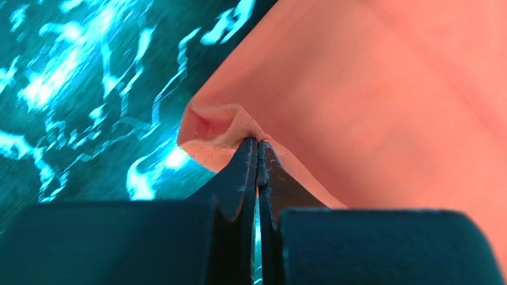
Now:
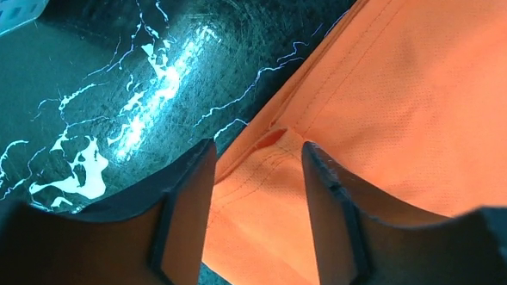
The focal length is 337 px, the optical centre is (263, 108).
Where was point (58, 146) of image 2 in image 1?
out of view
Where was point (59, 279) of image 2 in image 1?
on the gripper
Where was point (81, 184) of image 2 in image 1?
out of view
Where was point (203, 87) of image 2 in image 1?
out of view
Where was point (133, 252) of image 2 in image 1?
on the gripper
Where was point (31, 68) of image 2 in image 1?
out of view
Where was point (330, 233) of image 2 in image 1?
on the gripper
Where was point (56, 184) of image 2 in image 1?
out of view
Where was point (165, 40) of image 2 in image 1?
out of view
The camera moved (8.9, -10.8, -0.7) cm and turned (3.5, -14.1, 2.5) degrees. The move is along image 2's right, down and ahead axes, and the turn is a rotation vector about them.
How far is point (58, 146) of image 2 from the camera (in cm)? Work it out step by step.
Same point in image 1: out of view, so can't triangulate
Depth by eye ≈ 19.6 cm
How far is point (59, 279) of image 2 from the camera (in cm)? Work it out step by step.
Same point in image 1: it moves with the camera, so can't triangulate
Depth by eye ≈ 4.4 cm
